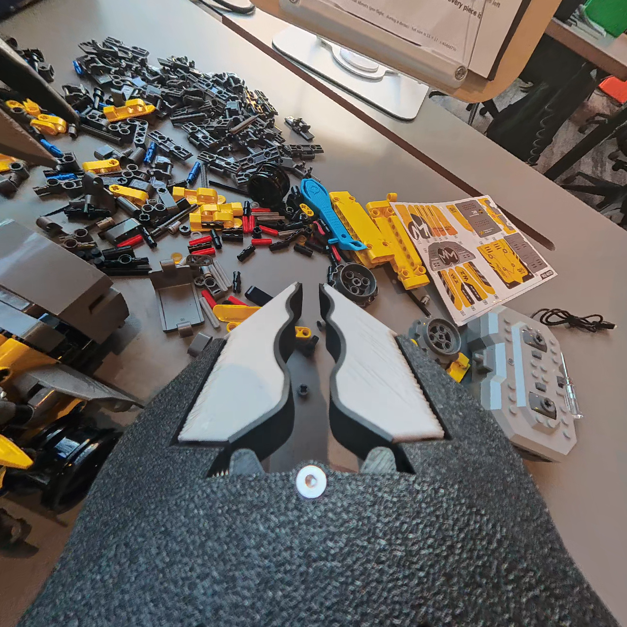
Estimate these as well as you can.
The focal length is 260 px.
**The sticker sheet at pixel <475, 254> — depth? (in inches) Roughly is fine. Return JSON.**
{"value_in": 11}

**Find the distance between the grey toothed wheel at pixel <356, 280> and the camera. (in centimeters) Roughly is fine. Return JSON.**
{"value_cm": 21}

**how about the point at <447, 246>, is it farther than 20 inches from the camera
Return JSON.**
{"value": false}

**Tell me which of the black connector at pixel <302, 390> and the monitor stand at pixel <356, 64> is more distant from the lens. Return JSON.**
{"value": "monitor stand"}

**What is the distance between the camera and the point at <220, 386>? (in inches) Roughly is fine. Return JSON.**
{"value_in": 3}

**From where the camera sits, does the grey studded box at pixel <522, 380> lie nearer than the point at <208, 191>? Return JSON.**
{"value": true}

